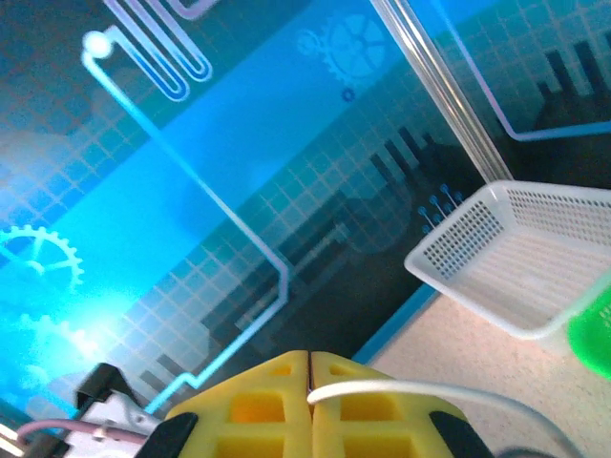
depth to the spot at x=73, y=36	23.0 in
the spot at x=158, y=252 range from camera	26.5 in
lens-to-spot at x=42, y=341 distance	25.1 in
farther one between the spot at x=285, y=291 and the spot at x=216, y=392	the spot at x=285, y=291
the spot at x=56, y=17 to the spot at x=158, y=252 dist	15.8 in
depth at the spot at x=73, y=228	24.7 in
